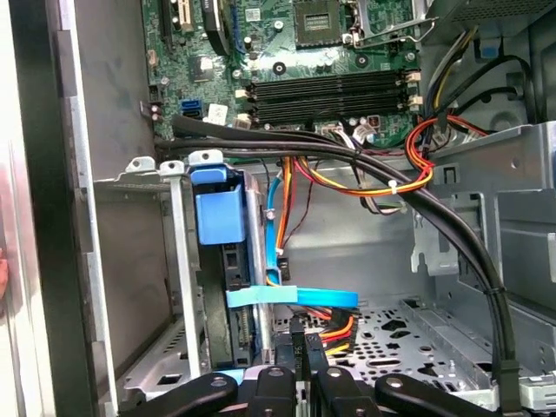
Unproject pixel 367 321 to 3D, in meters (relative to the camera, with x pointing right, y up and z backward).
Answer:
(0.079, -0.095, -0.300)

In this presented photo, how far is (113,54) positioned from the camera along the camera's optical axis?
0.836 ft

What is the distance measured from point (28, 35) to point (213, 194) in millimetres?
112

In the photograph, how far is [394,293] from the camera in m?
0.333

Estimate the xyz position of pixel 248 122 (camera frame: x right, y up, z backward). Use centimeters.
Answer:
(-2.5, 7.6, -29.0)

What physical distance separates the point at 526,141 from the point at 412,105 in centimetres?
12.9

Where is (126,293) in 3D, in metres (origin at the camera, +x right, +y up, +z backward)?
(-0.105, -0.056, -0.237)

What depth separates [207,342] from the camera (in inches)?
7.19

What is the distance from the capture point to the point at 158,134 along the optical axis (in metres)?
0.313

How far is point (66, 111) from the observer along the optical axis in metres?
0.163

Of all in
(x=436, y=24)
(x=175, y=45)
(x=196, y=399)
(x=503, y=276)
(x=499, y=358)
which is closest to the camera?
(x=196, y=399)

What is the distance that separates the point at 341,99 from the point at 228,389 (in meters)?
0.266

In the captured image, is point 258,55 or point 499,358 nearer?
point 499,358

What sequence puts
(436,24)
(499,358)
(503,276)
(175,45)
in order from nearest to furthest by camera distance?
(499,358)
(503,276)
(436,24)
(175,45)

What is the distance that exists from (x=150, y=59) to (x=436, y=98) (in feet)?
0.849

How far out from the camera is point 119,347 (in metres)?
0.210

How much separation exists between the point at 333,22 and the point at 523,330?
28.0 centimetres

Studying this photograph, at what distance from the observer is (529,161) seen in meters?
0.181

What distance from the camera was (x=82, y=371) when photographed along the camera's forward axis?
163mm

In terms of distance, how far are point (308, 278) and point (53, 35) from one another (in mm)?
265

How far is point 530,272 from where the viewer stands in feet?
0.618

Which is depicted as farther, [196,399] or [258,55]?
[258,55]
